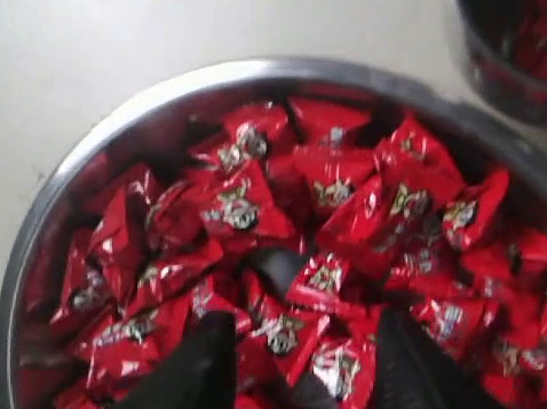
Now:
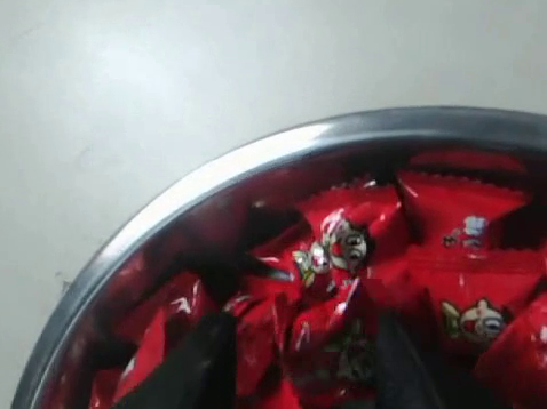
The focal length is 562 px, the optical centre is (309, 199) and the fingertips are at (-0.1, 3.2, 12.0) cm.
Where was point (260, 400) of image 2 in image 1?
[193, 247]
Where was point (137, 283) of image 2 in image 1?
[101, 173]
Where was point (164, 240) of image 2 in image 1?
[121, 143]
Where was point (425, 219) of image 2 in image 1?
[305, 129]
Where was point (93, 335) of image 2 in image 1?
[67, 212]
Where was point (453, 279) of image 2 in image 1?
[321, 168]
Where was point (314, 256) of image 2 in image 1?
[232, 153]
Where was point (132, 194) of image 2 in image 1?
[90, 108]
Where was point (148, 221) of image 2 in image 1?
[107, 128]
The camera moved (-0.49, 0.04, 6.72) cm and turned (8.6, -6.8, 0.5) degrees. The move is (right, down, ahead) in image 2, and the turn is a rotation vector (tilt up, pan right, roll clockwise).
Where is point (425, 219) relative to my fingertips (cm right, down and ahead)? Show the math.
In image 1: (305, 129)
Lens distortion: small
With the camera's turn undone = (305, 129) rotated by (-8.6, 6.8, -0.5) degrees = (372, 213)
Shift in x = 372 - 425 = -53 px
Pixels from centre = 372 - 309 = 63 px
Depth = (focal length × move right - pixels from centre × move ahead) / shift = (562 × (-0.49) - 63 × 6.72) / (-53) = (-275.38 - 423.36) / (-53) = -698.74 / (-53) = 13.2 cm
Right of the camera = (x - centre x) × depth / focal length = (425 - 309) × 13.2 / 562 = 2.7 cm
Down from the camera = (y - centre y) × depth / focal length = (219 - 199) × 13.2 / 562 = 0.5 cm
From the fingertips = (right, down, depth) - fingertips = (2.7, 0.5, 13.2) - (-0.1, 3.2, 12.0) = (2.8, -2.7, 1.2) cm
Between the fingers? no
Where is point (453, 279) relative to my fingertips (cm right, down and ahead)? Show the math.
In image 1: (321, 168)
Lens distortion: small
With the camera's turn undone = (321, 168) rotated by (-8.6, 6.8, -0.5) degrees = (389, 252)
Shift in x = 389 - 453 = -64 px
Pixels from centre = 389 - 309 = 80 px
Depth = (focal length × move right - pixels from centre × move ahead) / shift = (562 × (-0.49) - 80 × 6.72) / (-64) = (-275.38 - 537.6) / (-64) = -812.98 / (-64) = 12.7 cm
Right of the camera = (x - centre x) × depth / focal length = (453 - 309) × 12.7 / 562 = 3.3 cm
Down from the camera = (y - centre y) × depth / focal length = (279 - 199) × 12.7 / 562 = 1.8 cm
From the fingertips = (right, down, depth) - fingertips = (3.3, 1.8, 12.7) - (-0.1, 3.2, 12.0) = (3.4, -1.4, 0.7) cm
Between the fingers? maybe
